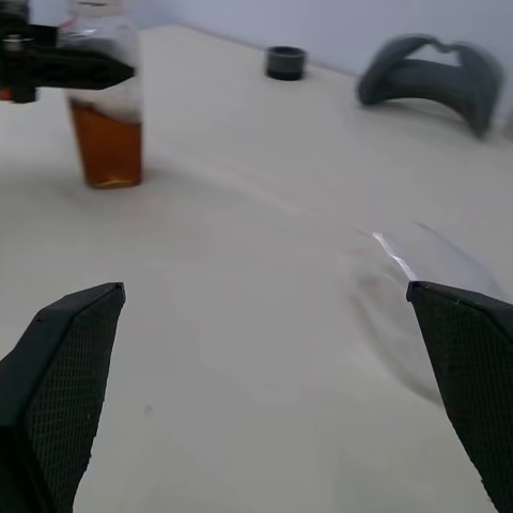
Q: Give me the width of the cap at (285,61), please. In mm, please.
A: 60
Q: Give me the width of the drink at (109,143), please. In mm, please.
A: 51
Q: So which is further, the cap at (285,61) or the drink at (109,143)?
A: cap
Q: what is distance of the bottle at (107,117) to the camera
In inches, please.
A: 13.2
